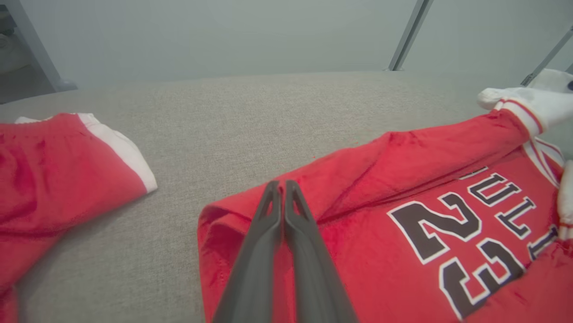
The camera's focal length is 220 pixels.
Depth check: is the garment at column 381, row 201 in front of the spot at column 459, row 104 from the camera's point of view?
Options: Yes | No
Yes

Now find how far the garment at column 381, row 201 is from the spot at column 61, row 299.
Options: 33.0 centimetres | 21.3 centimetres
21.3 centimetres

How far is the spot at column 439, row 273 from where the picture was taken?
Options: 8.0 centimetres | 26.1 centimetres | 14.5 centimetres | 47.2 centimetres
14.5 centimetres

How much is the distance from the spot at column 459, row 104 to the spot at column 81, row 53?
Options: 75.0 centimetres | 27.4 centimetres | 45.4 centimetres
75.0 centimetres

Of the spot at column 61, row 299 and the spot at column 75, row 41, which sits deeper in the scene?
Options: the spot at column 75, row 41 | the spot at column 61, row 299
the spot at column 75, row 41

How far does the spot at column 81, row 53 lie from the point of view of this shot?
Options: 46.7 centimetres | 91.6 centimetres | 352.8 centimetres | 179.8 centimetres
46.7 centimetres

